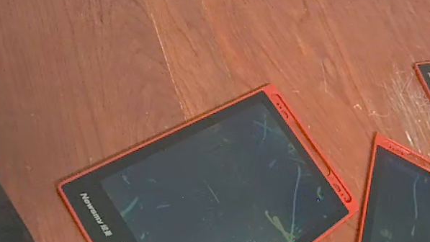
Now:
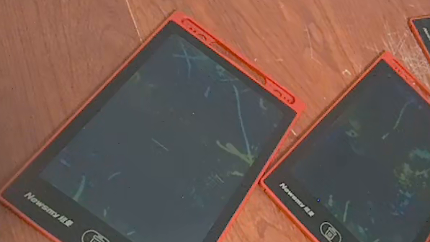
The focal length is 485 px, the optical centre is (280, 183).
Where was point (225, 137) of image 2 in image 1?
[245, 163]
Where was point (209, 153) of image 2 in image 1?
[230, 177]
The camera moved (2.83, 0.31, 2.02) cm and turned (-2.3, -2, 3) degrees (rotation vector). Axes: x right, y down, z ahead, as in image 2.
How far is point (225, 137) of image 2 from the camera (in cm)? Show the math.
Same point in image 1: (245, 163)
Lens distortion: small
Corrected for the turn = (245, 163) rotated by (2.3, 2, -3) degrees = (260, 145)
Parallax in x = 260 − 225 = 35 px
Pixels from centre = 260 − 280 = -20 px
Depth = (focal length × move right − pixels from centre × move ahead) / parallax = (485 × 2.83 − (-20) × 2.02) / 35 = (1372.55 − (-40.4)) / 35 = 1412.95 / 35 = 40.4 cm
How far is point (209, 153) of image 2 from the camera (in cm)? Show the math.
Same point in image 1: (230, 177)
Lens distortion: small
Corrected for the turn = (230, 177) rotated by (2.3, 2, -3) degrees = (246, 160)
Parallax in x = 246 − 209 = 37 px
Pixels from centre = 246 − 280 = -34 px
Depth = (focal length × move right − pixels from centre × move ahead) / parallax = (485 × 2.83 − (-34) × 2.02) / 37 = (1372.55 − (-68.68)) / 37 = 1441.23 / 37 = 39.0 cm
